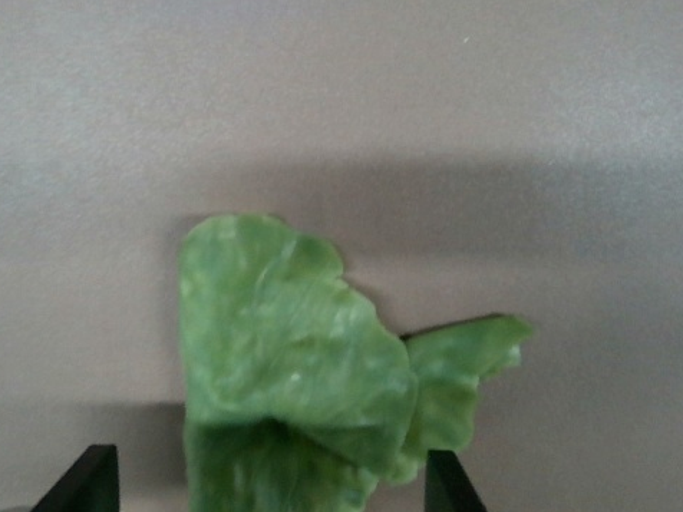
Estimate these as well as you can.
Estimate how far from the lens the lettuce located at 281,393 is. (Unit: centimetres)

15.8

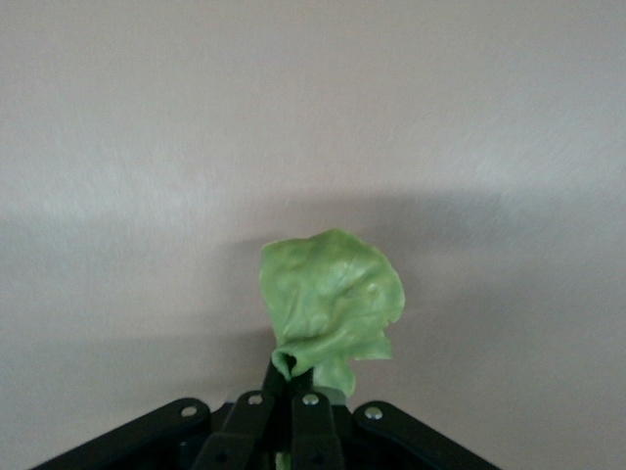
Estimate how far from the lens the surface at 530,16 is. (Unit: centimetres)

19.2

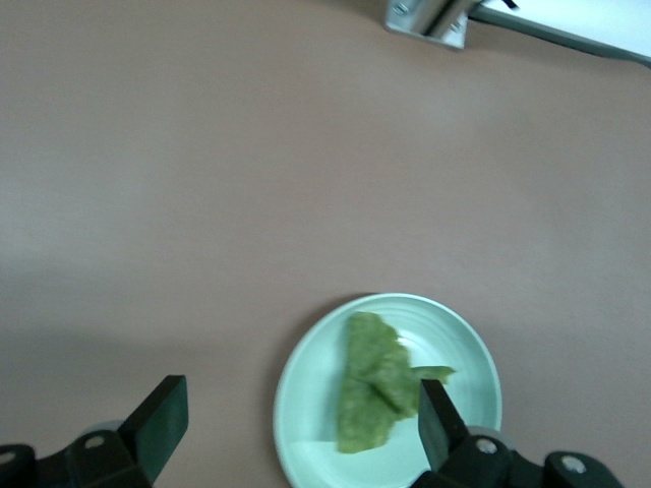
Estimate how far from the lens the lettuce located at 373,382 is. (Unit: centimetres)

32.8

